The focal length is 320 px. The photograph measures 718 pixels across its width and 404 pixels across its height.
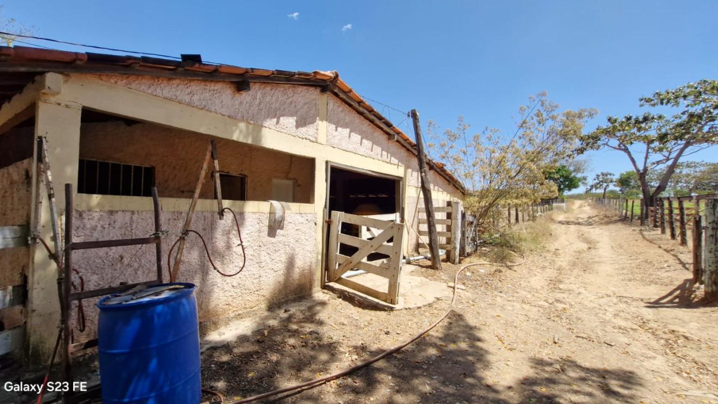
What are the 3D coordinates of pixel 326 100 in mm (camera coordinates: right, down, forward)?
(-583, -1852, 5871)

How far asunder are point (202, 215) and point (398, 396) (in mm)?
3010

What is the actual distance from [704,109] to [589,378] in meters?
22.8

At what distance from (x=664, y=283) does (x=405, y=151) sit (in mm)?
6186

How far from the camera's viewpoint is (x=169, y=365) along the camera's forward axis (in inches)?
89.4

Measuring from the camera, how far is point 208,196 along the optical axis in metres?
6.23

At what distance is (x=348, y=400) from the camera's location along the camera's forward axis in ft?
9.13

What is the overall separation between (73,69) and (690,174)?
156 feet

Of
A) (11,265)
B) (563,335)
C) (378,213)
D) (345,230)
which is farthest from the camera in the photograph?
(378,213)

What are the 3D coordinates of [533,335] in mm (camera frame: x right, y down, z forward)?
(2382, 1814, 4335)

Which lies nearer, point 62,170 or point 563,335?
point 62,170

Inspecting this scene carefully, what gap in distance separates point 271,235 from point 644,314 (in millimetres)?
6055

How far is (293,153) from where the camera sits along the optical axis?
5.19m

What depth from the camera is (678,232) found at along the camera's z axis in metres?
12.0

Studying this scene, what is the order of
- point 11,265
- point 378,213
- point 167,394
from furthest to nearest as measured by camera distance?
point 378,213 > point 11,265 > point 167,394

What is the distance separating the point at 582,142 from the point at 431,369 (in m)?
25.4

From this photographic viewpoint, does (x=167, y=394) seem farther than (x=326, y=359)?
No

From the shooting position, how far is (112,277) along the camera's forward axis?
3.24 metres

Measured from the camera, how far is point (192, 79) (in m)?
3.93

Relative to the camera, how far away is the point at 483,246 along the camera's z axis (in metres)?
10.8

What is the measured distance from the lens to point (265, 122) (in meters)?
4.81

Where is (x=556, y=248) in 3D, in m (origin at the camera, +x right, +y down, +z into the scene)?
(7.49, 1.75, 12.09)

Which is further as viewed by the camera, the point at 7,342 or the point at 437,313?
the point at 437,313
